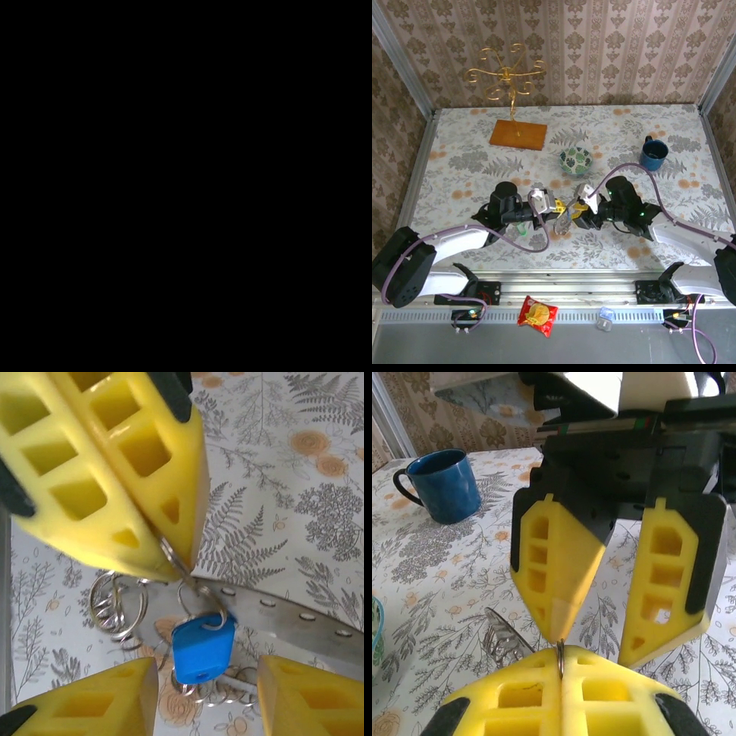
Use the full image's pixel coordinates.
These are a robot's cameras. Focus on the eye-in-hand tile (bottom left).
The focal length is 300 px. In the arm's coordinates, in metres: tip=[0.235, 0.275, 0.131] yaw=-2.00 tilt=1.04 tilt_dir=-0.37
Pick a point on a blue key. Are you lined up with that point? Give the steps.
Blue key: at (202, 650)
Spot straight below the gripper: (224, 715)
Error right in the picture ≈ -0.003 m
Error up in the picture ≈ 0.009 m
Picture right, in the arm's axes = (cos(yaw), sin(yaw)) = (cos(-2.00), sin(-2.00)) = (-0.416, -0.909)
Picture up, in the arm's axes = (-sin(yaw), cos(yaw)) = (0.909, -0.416)
Move = error right * picture right + error up * picture up = -0.003 * (-0.416, -0.909) + 0.009 * (0.909, -0.416) = (0.009, -0.001) m
Target = tip + move = (0.235, 0.275) + (0.009, -0.001) = (0.244, 0.274) m
Distance to move = sqrt(0.009^2 + (-0.001)^2) = 0.009 m
Lined up (within 0.02 m)? 0.009 < 0.02, so yes
